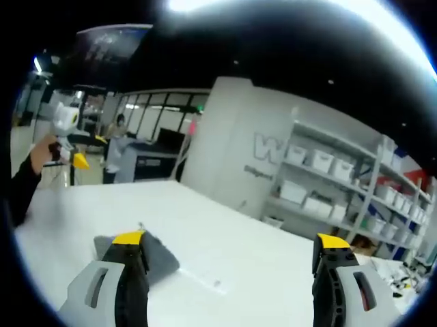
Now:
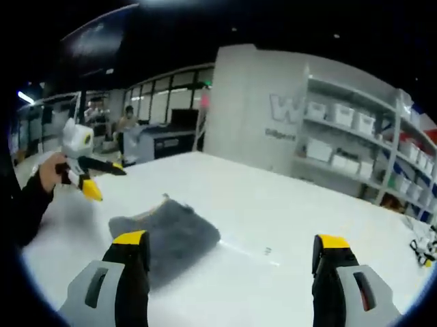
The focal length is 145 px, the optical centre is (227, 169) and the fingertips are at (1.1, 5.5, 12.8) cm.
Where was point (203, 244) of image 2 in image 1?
[164, 272]
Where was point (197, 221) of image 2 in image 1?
[163, 251]
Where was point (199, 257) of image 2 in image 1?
[161, 281]
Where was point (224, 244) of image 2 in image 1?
[183, 272]
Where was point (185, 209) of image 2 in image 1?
[155, 239]
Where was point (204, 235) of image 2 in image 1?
[166, 264]
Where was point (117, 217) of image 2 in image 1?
[99, 236]
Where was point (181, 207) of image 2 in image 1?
[152, 237]
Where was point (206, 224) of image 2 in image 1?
[170, 255]
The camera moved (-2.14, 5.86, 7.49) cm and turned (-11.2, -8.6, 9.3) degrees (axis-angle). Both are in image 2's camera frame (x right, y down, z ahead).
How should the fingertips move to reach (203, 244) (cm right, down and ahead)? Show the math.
In image 1: (164, 272)
Lens distortion: too large to triangulate
Depth by eye ≈ 24.4 cm
Right of the camera ≈ -4.5 cm
Down from the camera ≈ 14.2 cm
From the fingertips = (right, down, depth) − fingertips = (-4.5, 14.2, 24.4) − (1.1, 5.5, 12.8) = (-5.6, 8.7, 11.6) cm
Would the fingertips close on that exact spot? no
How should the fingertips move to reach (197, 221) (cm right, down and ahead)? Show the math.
In image 1: (163, 251)
Lens distortion: too large to triangulate
Depth by eye ≈ 27.5 cm
Right of the camera ≈ -5.9 cm
Down from the camera ≈ 10.4 cm
From the fingertips = (right, down, depth) − fingertips = (-5.9, 10.4, 27.5) − (1.1, 5.5, 12.8) = (-7.0, 4.9, 14.7) cm
Would the fingertips close on that exact spot? no
